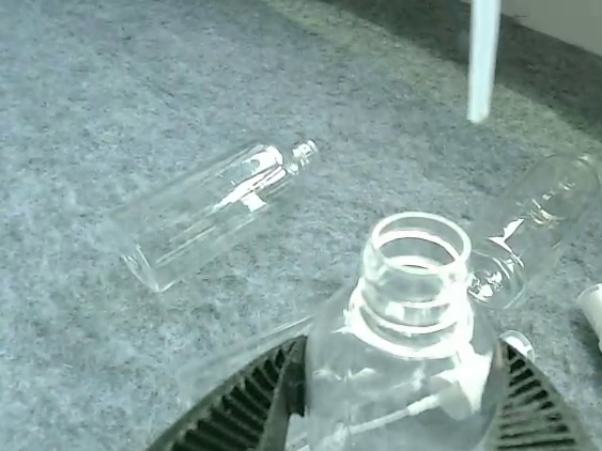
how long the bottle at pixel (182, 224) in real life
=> roughly 5.2in
